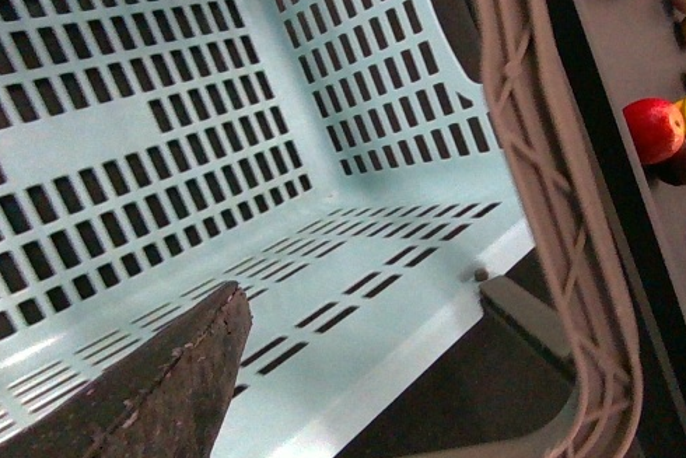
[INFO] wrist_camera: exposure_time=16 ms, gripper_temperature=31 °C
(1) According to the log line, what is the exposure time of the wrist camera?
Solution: The exposure time of the wrist camera is 16 ms.
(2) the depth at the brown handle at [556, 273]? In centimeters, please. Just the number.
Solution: 11.3
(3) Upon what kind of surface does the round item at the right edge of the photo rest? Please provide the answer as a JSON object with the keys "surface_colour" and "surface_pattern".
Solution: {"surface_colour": "grey", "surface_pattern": "plain"}
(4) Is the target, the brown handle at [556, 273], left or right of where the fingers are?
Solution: right
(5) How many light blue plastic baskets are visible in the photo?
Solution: There is one light blue plastic basket visible.
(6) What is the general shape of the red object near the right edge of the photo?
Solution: Rounded, like a fruit
